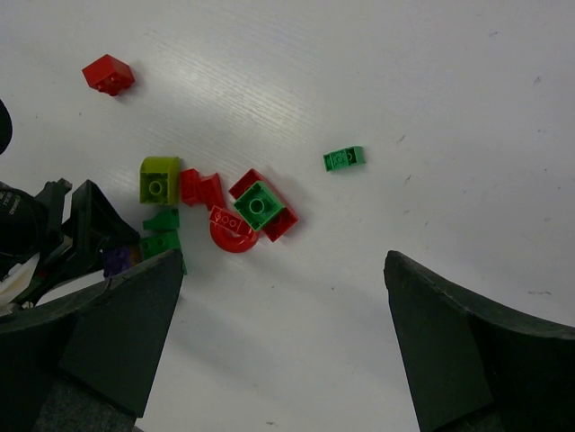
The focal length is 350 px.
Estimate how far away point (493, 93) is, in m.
0.301
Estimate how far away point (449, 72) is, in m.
0.306
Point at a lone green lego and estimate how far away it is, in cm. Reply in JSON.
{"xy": [343, 159], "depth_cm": 31.2}
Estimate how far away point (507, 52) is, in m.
0.297
